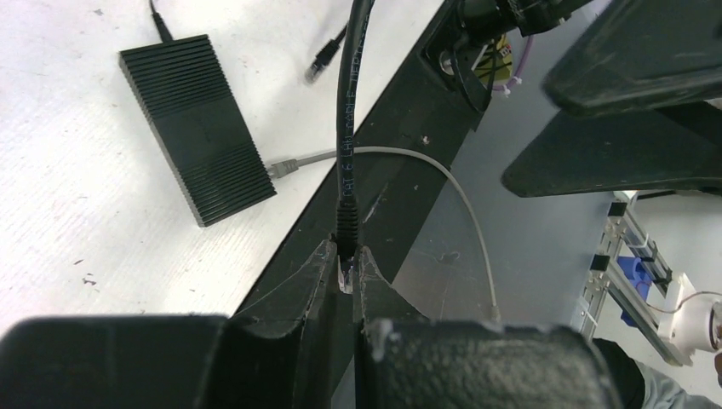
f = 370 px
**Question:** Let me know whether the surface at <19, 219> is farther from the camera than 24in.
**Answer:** No.

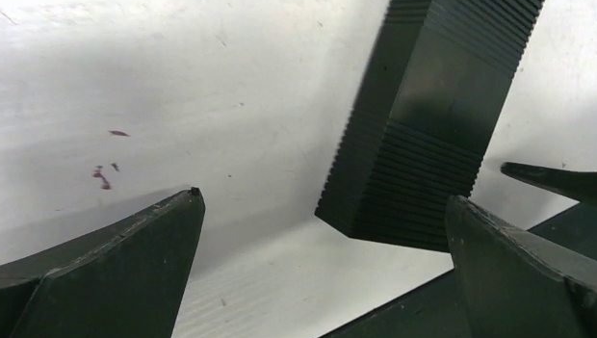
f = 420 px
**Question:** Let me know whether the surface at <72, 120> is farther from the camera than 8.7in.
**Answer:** No.

